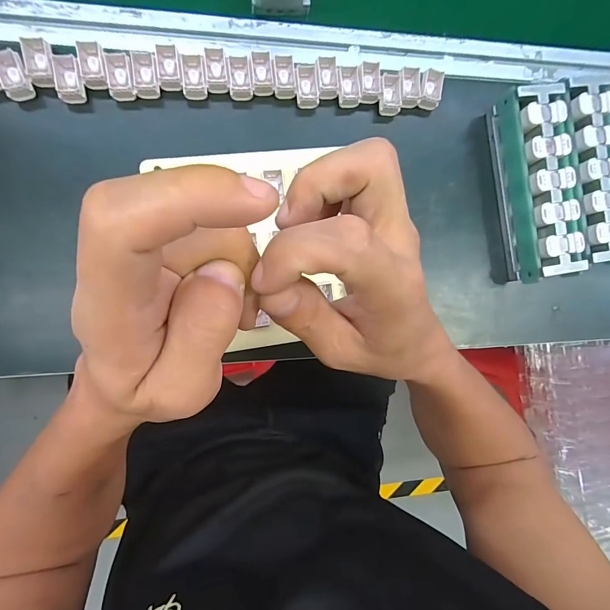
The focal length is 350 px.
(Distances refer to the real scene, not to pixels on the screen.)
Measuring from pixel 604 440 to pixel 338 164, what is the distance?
2.602 ft

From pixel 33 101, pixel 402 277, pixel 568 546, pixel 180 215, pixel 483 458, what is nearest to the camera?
pixel 180 215

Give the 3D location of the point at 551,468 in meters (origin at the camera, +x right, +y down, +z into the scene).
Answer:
(0.446, 0.297, 0.610)

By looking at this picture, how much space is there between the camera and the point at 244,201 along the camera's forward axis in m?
0.092

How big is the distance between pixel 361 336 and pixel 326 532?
208 millimetres

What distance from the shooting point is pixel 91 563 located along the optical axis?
0.894 ft

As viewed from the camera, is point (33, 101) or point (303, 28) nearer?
point (33, 101)

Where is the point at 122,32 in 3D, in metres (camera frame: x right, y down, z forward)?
(-0.171, -0.253, 0.339)

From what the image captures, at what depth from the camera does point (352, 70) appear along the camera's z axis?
36.2cm

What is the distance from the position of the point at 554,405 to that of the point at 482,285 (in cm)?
37.9

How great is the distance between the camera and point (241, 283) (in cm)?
13.2

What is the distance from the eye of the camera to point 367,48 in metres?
0.378

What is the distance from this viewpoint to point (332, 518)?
0.967ft

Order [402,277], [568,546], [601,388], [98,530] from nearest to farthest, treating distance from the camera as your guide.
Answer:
[402,277]
[568,546]
[98,530]
[601,388]

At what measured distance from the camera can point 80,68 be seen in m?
0.321

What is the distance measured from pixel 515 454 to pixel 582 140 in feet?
1.058

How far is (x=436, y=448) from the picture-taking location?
0.330 metres

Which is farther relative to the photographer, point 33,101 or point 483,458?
point 33,101

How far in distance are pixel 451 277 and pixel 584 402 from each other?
0.467 meters

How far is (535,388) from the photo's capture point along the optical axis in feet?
2.134

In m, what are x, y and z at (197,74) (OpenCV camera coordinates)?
(-0.103, -0.219, 0.344)

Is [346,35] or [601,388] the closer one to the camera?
[346,35]

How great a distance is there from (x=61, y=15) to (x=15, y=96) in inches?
3.46
